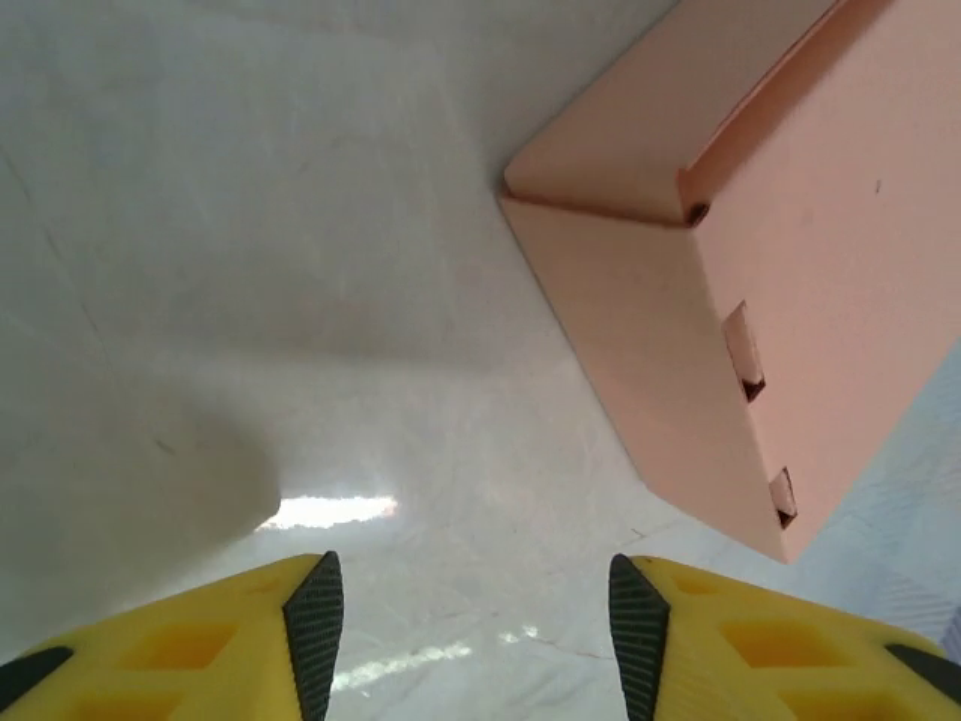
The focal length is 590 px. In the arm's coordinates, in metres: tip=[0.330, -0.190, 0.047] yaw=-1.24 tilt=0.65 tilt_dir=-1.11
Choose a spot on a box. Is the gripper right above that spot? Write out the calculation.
Box: pixel (751, 299)
Where the gripper would land: (388, 503)
Gap right in the image ≈ 0.038 m
Gap up in the image ≈ 0.043 m
Image right, in the arm's axes = (cos(yaw), sin(yaw)) = (cos(-1.24), sin(-1.24)) = (0.325, -0.946)
Image up, in the arm's axes = (-sin(yaw), cos(yaw)) = (0.946, 0.325)
Move = gap right × image right + gap up × image up = 0.038 × (0.325, -0.946) + 0.043 × (0.946, 0.325) = (0.053, -0.022) m
New position = tip + move = (0.330, -0.190) + (0.053, -0.022) = (0.383, -0.212) m
Distance to move = √(0.053² + (-0.022)²) = 0.057 m
Lined up (within 0.02 m)? 0.057 ≥ 0.02, so no
